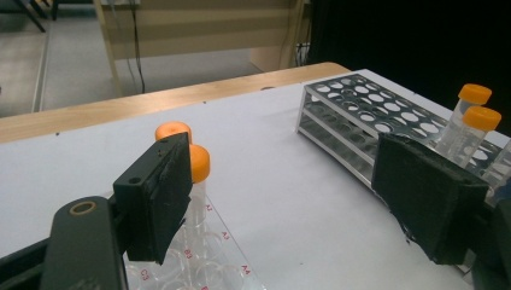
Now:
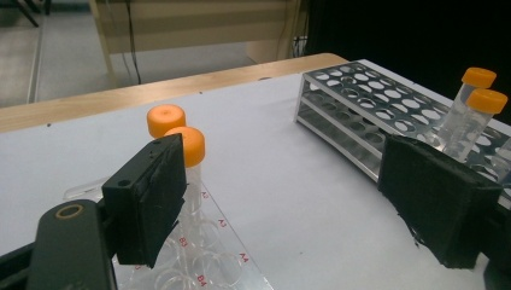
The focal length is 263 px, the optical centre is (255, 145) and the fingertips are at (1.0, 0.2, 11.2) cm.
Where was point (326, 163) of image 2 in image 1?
[326, 174]
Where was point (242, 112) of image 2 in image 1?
[245, 123]
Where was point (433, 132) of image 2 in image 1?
[431, 145]
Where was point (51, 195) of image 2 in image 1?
[59, 202]
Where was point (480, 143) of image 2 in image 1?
[477, 157]
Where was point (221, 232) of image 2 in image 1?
[224, 244]
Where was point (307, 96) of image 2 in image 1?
[309, 107]
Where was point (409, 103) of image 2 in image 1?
[408, 116]
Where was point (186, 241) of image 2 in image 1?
[190, 253]
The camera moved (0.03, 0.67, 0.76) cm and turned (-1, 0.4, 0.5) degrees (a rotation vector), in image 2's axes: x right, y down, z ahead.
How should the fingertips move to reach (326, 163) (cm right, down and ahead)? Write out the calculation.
Same point in image 1: (326, 174)
Lens distortion: small
With the camera's turn undone = (326, 174) rotated by (1, -0.4, -0.5) degrees = (324, 169)
Shift in y = 169 - 163 = 6 px, too small to triangulate
Estimated depth ≈ 30.6 cm
Right of the camera = (x - centre x) · depth / focal length = (326 - 255) · 30.6 / 263 = 8.3 cm
Down from the camera = (y - centre y) · depth / focal length = (163 - 145) · 30.6 / 263 = 2.1 cm
From the fingertips = (right, down, depth) - fingertips = (8.3, 2.1, 30.6) - (1.0, 0.2, 11.2) = (7.3, 1.9, 19.4) cm
Between the fingers? no
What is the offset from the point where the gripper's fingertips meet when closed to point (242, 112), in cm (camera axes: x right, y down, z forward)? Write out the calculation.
Same point in image 1: (245, 123)
Lens distortion: small
With the camera's turn undone = (245, 123) rotated by (1, -0.4, -0.5) degrees = (243, 118)
Shift in y = 118 - 112 = 6 px, too small to triangulate
Estimated depth ≈ 37.4 cm
Right of the camera = (x - centre x) · depth / focal length = (242 - 255) · 37.4 / 263 = -1.8 cm
Down from the camera = (y - centre y) · depth / focal length = (112 - 145) · 37.4 / 263 = -4.7 cm
From the fingertips = (right, down, depth) - fingertips = (-1.8, -4.7, 37.4) - (1.0, 0.2, 11.2) = (-2.8, -4.9, 26.2) cm
Between the fingers? no
